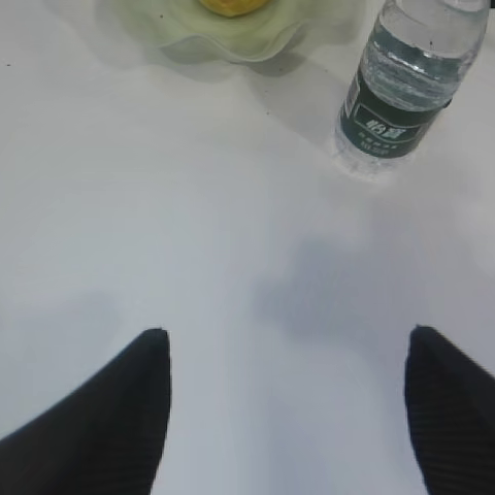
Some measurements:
Pointing the TCP at the bottle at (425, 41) means moving it in the image up.
Lining my fingers up with the bottle takes a sideways move of 7.1 centimeters right.
In camera coordinates, the bottle has a depth of 26.1 centimeters.
